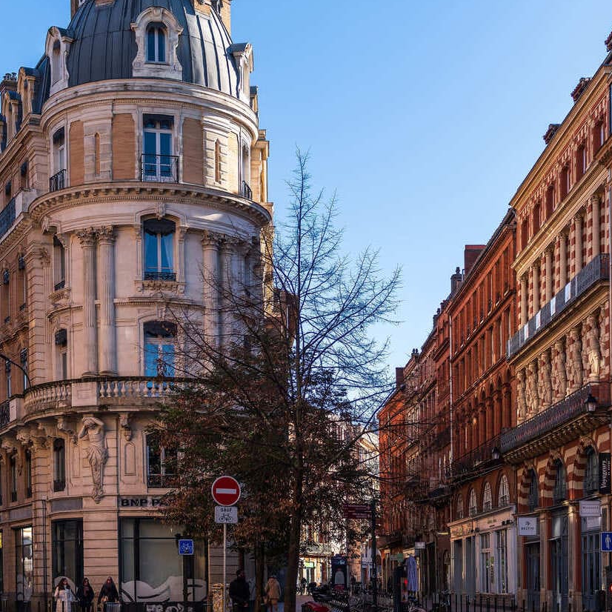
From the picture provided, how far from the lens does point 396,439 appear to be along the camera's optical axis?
34364mm

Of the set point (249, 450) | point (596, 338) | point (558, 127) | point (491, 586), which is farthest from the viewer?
point (491, 586)

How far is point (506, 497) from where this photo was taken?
56.9 m

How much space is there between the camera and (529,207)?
5457cm

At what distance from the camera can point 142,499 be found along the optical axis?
155 ft

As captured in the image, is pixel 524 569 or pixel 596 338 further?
pixel 524 569

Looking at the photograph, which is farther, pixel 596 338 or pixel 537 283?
pixel 537 283

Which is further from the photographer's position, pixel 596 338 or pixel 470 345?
pixel 470 345

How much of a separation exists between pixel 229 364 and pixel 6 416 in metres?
21.7

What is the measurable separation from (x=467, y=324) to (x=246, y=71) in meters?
24.0

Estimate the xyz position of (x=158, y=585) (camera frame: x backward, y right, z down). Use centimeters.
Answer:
(-4738, -519, 983)

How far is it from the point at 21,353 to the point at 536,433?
20.8 metres

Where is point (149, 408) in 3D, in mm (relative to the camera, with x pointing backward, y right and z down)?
(-47129, -5499, 3598)

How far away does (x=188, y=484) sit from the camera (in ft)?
123

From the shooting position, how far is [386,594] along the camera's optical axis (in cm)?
4683

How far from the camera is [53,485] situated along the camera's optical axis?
50.3 metres

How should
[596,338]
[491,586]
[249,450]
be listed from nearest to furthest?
[249,450]
[596,338]
[491,586]

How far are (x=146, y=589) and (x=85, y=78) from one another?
1878cm

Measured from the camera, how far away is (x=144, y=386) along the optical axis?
1860 inches

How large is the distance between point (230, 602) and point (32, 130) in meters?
25.7

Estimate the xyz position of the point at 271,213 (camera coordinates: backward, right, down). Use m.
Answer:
(-58.64, -1.52, -4.06)

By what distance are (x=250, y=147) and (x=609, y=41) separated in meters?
15.4

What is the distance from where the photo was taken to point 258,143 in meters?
56.2
